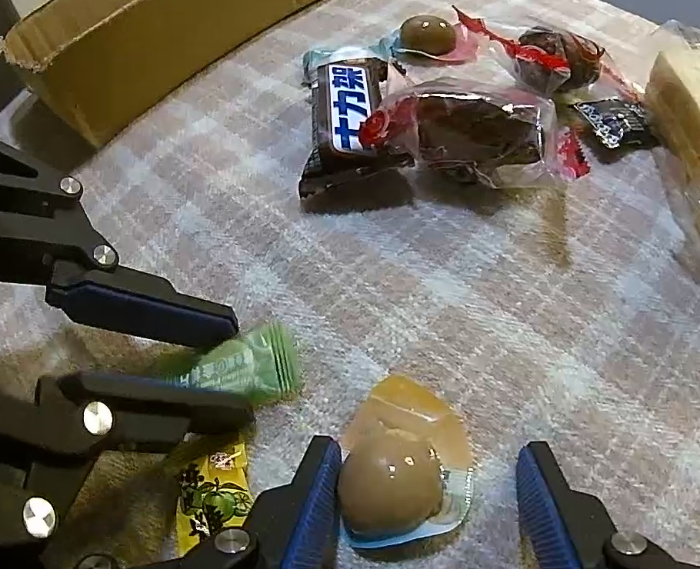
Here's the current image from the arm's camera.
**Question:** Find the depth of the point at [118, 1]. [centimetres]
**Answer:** 30.3 centimetres

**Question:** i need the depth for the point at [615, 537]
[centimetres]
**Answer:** 6.6 centimetres

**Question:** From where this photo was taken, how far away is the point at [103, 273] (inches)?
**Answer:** 4.7 inches

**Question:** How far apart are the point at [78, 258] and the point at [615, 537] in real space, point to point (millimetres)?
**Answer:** 144 millimetres

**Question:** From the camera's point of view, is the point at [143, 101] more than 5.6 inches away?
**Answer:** yes

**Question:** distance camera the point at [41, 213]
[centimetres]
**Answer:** 11.8 centimetres

